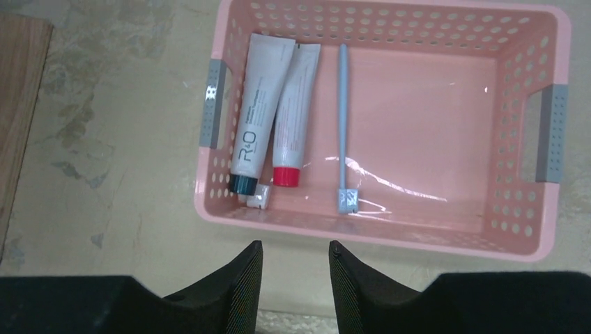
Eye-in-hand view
Looking down the gripper's axis, the fingertips are behind the silvery-grey toothpaste tube at 270,49 by 0.239 metres.
The distance from the fingertips to the pink basket at 452,60 is 0.293 metres.
The red cap at 286,175 sits 0.167 metres from the gripper's fingertips.
The silvery-grey toothpaste tube at 270,49 lies to the gripper's left.
